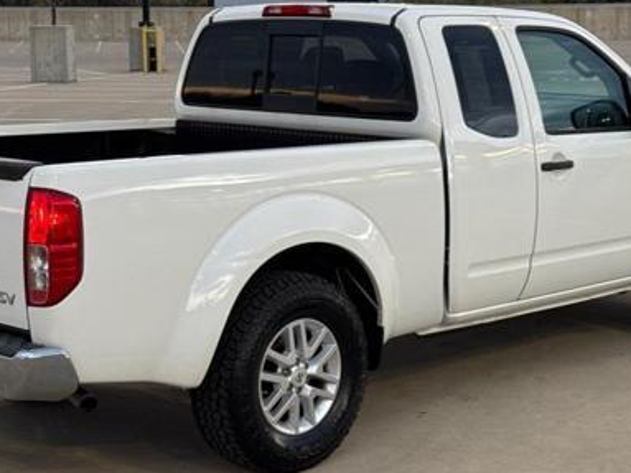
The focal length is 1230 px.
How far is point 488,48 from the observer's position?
5.75 m

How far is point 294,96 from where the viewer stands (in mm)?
5985

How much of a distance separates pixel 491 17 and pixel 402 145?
1017mm

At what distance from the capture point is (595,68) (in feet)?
20.7

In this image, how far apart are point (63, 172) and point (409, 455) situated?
197 centimetres

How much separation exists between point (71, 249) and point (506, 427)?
2.31 m

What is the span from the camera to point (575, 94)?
6186 mm

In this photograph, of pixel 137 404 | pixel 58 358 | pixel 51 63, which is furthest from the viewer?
pixel 51 63

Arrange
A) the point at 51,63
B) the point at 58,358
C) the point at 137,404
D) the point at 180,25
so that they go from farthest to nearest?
the point at 180,25 > the point at 51,63 > the point at 137,404 > the point at 58,358

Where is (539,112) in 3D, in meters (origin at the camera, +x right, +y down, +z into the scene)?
(1.06, -0.58, 5.85)

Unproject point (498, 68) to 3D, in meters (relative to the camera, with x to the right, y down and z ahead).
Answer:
(0.85, -0.78, 5.75)

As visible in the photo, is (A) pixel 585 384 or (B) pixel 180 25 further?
(B) pixel 180 25

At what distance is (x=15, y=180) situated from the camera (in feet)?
13.5

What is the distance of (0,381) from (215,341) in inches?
31.7

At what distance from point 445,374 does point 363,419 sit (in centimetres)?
83

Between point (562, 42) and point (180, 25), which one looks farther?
point (180, 25)

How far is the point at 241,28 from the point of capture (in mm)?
6233

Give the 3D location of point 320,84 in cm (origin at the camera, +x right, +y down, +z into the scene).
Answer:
(2, -72, 589)

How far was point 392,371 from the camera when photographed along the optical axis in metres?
6.35

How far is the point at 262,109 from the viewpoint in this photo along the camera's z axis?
612 centimetres

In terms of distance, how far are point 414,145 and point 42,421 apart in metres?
2.11

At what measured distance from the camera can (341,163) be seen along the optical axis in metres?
4.91

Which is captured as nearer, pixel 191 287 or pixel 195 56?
pixel 191 287
